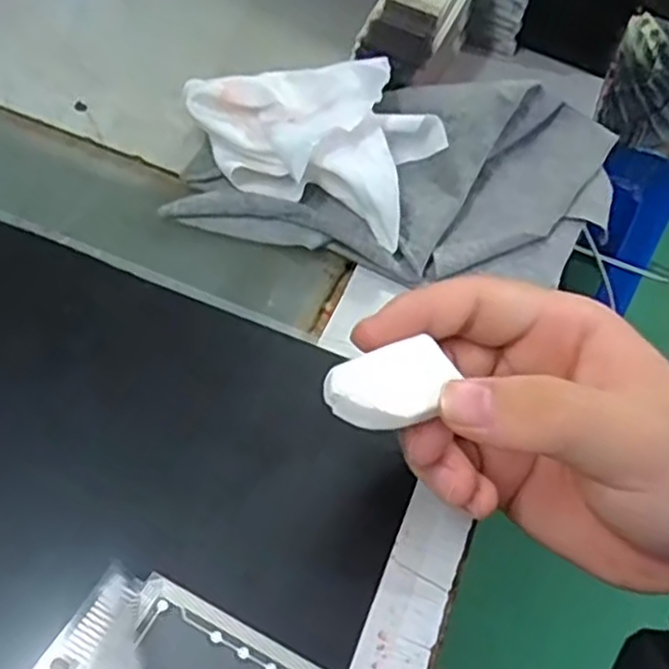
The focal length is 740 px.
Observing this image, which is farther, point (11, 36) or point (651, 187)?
point (651, 187)

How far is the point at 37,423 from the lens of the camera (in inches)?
10.38

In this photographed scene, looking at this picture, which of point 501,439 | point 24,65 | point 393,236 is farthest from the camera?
point 24,65

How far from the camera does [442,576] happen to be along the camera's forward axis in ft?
0.806

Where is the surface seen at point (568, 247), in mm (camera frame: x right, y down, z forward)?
(113, -42, 361)

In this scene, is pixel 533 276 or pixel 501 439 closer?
pixel 501 439

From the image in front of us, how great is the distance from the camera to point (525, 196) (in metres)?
0.376

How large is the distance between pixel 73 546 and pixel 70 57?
0.903ft

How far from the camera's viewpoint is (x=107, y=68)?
39.8cm

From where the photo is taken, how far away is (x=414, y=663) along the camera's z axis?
0.228m

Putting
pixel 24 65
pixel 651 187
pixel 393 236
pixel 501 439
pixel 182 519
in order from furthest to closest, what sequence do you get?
1. pixel 651 187
2. pixel 24 65
3. pixel 393 236
4. pixel 182 519
5. pixel 501 439

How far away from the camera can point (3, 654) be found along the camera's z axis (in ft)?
0.696

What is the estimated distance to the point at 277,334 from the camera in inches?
11.77

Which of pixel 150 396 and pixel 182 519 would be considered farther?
pixel 150 396

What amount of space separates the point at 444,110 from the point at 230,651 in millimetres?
259

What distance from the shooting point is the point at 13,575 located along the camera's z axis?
8.98 inches

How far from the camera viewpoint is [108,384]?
0.275 metres

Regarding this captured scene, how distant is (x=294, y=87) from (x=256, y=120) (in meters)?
0.025

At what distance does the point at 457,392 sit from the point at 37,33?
1.090ft

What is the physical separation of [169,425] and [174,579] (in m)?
0.059

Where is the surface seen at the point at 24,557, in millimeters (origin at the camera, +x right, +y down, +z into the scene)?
(-97, 70, 232)

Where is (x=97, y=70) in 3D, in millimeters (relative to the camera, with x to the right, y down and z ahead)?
(-125, -139, 395)
